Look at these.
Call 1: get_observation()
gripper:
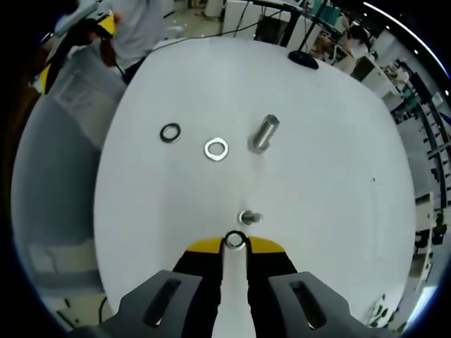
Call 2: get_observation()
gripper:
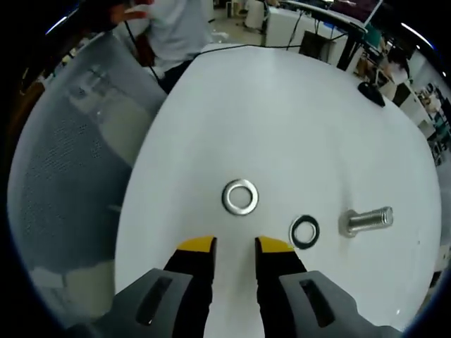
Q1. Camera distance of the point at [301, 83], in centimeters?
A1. 21.5 centimeters.

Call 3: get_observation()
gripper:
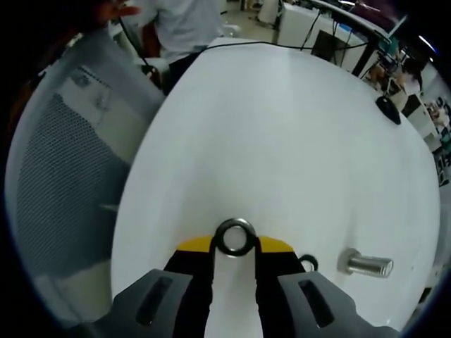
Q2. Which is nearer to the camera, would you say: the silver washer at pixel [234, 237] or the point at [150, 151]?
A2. The silver washer at pixel [234, 237].

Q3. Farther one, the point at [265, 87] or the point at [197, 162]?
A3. The point at [265, 87].

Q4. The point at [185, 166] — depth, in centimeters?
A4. 14.6 centimeters.

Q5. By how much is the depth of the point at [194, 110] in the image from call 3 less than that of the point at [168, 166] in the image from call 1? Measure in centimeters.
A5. 2.6 centimeters.

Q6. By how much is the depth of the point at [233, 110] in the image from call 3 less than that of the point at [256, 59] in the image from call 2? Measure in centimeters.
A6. 7.9 centimeters.

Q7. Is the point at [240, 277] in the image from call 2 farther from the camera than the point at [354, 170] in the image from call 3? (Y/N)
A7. N.

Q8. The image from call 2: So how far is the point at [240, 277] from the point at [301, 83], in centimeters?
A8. 30.3 centimeters.

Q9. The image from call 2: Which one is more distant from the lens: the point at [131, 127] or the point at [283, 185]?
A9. The point at [131, 127].

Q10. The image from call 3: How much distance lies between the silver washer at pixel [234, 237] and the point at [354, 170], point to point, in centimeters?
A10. 16.7 centimeters.

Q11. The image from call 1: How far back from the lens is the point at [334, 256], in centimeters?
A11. 18.2 centimeters.

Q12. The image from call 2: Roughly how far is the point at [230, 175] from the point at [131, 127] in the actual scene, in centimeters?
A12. 16.3 centimeters.

